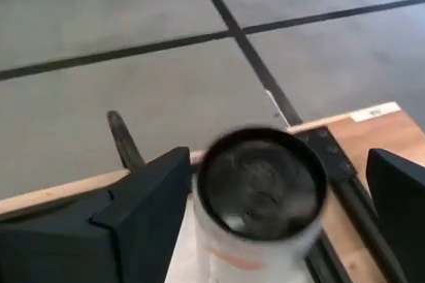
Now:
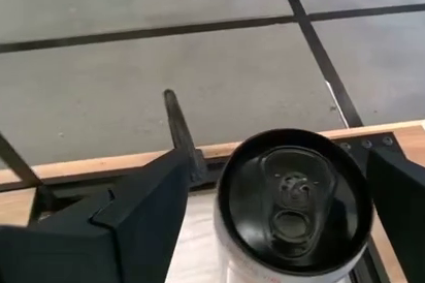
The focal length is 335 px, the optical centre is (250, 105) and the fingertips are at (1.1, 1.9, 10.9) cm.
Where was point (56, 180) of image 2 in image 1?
[1, 217]
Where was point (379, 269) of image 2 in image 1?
[328, 249]
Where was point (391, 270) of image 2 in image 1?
[339, 245]
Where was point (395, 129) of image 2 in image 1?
[329, 123]
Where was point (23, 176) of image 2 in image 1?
out of view
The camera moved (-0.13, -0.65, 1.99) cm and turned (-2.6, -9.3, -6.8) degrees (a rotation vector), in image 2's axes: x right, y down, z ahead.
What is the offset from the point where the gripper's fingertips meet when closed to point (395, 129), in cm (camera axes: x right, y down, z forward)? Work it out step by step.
In image 1: (329, 123)
Lens distortion: small
Without the rotation = (329, 123) rotated by (2.6, 9.3, 6.8) degrees = (387, 121)
Disparity in x = 387 - 395 = -8 px, too small to triangulate
Depth by eye ≈ 31.7 cm
Right of the camera = (x - centre x) * depth / focal length = (395 - 250) * 31.7 / 335 = 13.7 cm
Down from the camera = (y - centre y) * depth / focal length = (129 - 105) * 31.7 / 335 = 2.3 cm
Offset = (right, down, depth) - fingertips = (13.7, 2.3, 31.7) - (1.1, 1.9, 10.9) = (12.6, 0.4, 20.8) cm
Between the fingers? no
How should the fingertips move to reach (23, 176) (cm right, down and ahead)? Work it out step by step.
In image 1: out of view, so can't triangulate
Depth by eye ≈ 20.4 cm
Right of the camera ≈ -14.0 cm
Down from the camera ≈ 4.4 cm
Offset = (right, down, depth) - fingertips = (-14.0, 4.4, 20.4) - (1.1, 1.9, 10.9) = (-15.1, 2.5, 9.5) cm
Between the fingers? no
